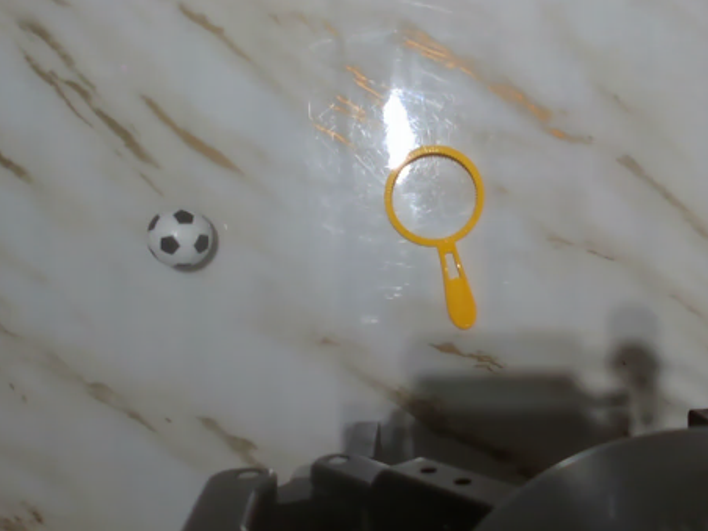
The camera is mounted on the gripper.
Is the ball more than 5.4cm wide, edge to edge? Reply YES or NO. NO
